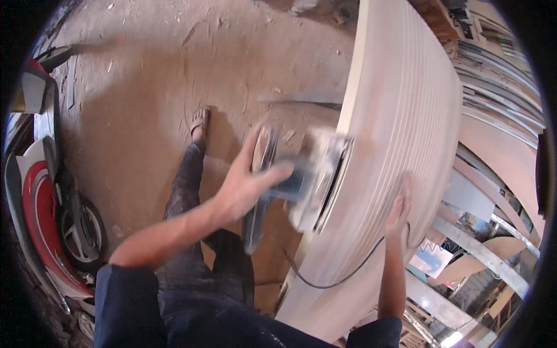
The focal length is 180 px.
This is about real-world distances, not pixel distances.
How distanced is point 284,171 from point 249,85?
81.2 cm

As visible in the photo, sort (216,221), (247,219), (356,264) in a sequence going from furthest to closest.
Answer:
(356,264) > (247,219) > (216,221)

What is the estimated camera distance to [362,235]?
390mm

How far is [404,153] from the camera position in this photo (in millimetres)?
353

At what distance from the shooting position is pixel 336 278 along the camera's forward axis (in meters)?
0.43

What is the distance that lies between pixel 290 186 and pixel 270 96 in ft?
2.62

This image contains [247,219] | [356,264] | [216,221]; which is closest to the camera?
[216,221]

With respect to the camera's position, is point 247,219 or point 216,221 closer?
point 216,221

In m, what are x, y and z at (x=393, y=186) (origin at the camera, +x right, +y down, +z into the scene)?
(0.283, 0.029, 0.374)

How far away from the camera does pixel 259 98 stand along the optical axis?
2.985ft

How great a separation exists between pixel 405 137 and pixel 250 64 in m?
0.85

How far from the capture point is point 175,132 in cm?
82.9

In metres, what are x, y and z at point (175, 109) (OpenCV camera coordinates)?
(-0.549, -0.347, 0.791)

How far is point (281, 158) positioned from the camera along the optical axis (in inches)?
10.40

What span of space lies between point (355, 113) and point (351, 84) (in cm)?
5.9

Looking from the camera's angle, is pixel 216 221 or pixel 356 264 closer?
pixel 216 221

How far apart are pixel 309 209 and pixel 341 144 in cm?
11.6

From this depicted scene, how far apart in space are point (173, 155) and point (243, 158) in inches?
32.24

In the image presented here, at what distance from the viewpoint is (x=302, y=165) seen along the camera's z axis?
26.9cm

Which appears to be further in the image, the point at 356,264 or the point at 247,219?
the point at 356,264

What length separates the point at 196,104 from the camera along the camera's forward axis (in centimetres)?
81.8

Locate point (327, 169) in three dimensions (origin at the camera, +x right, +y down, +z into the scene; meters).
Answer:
(0.076, -0.009, 0.269)

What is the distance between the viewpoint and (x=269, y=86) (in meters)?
0.91
